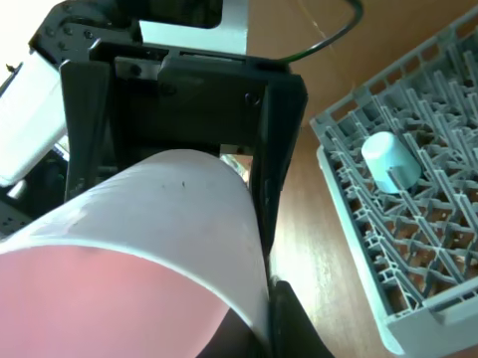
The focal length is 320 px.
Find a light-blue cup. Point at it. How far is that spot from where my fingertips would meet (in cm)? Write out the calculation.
Where the fingertips would meet: at (265, 296), depth ≈ 9.5 cm
Light-blue cup: at (391, 162), depth ≈ 50.5 cm
Forward = object depth − fingertip depth = 50.5 − 9.5 = 41.0 cm
Right of the fingertips ≈ 19.7 cm
Down from the fingertips ≈ -5.9 cm
Distance = √(forward² + right² + down²) = √(41.0² + 19.7² + (-5.9)²) = 45.9 cm
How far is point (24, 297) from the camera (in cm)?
8.9
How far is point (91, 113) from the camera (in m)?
0.129
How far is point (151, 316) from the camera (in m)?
0.117
